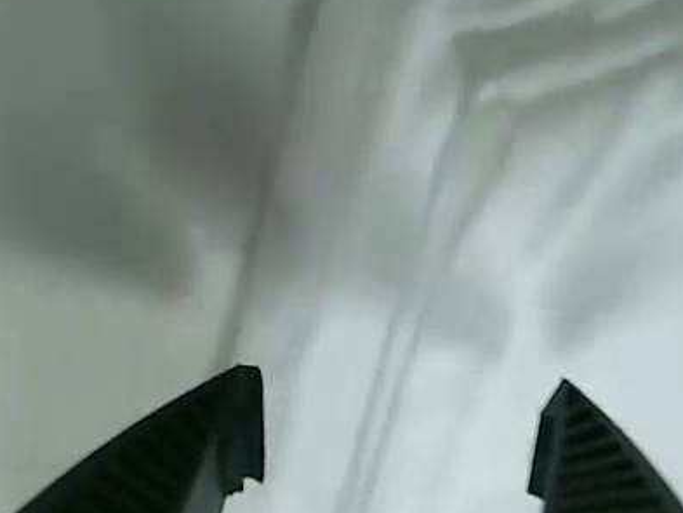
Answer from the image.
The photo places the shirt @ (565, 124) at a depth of 13cm.
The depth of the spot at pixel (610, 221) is 13cm.
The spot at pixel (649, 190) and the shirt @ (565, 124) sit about 2cm from each other.
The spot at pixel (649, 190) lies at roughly 13cm from the camera.
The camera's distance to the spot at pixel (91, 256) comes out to 13cm.
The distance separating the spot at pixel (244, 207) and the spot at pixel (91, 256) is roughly 3cm.
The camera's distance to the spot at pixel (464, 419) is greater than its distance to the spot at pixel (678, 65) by 3cm.
